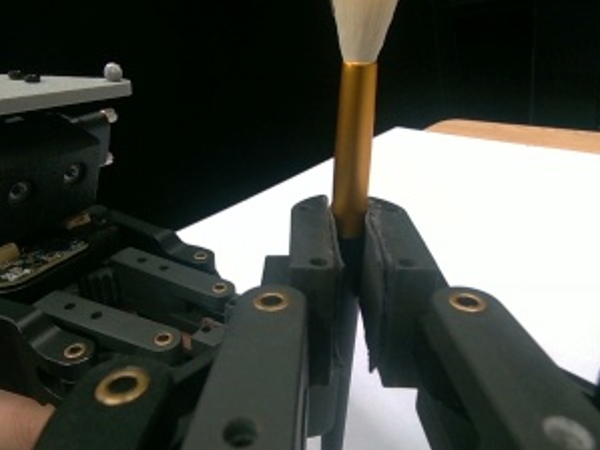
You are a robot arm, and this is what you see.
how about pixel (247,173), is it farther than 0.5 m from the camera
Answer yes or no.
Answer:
yes
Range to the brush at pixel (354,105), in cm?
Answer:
9 cm
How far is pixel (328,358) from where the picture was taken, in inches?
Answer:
3 in
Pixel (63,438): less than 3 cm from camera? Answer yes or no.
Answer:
no
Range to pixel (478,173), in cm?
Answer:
42 cm
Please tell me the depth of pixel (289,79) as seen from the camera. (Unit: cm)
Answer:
122 cm
